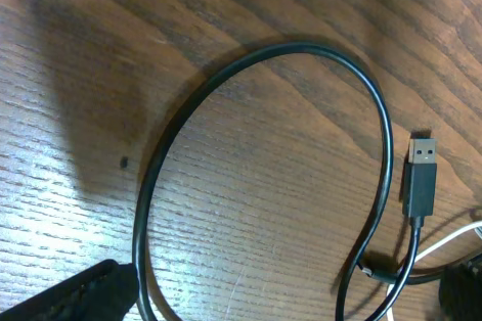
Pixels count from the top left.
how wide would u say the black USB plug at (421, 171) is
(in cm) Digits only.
1.6

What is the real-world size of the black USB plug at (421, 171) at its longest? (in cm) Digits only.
4.0

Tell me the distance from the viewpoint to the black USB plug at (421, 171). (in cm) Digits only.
16.4

